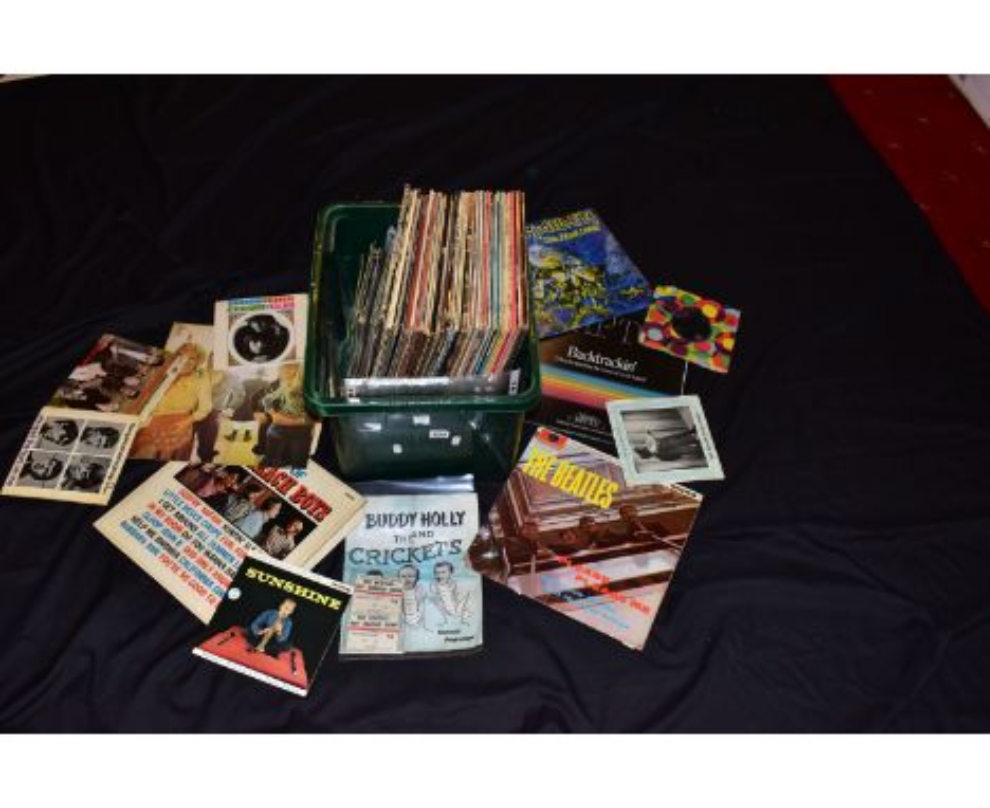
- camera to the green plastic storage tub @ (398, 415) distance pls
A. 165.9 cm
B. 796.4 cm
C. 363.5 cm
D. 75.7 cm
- A. 165.9 cm
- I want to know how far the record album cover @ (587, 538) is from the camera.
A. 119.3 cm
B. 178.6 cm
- B. 178.6 cm
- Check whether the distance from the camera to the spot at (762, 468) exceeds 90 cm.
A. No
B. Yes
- B. Yes
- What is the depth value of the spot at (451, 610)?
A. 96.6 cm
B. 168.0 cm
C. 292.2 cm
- B. 168.0 cm
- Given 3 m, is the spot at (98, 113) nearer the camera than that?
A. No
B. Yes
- B. Yes
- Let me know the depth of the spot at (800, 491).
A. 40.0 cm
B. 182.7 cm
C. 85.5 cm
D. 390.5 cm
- B. 182.7 cm
